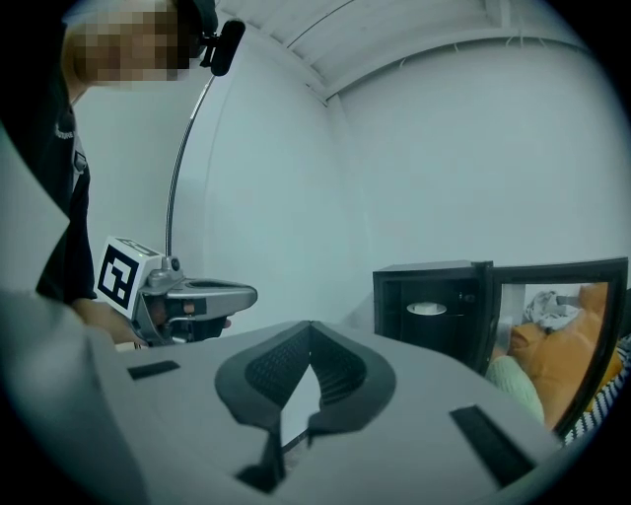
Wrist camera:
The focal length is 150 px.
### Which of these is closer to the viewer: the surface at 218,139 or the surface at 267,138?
the surface at 218,139

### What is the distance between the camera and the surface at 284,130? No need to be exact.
79 centimetres

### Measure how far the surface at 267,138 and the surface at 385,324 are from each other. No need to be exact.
108 centimetres

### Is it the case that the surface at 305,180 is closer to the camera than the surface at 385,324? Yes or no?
no

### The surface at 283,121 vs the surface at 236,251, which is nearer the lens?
the surface at 236,251

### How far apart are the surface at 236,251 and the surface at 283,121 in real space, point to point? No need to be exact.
89 centimetres

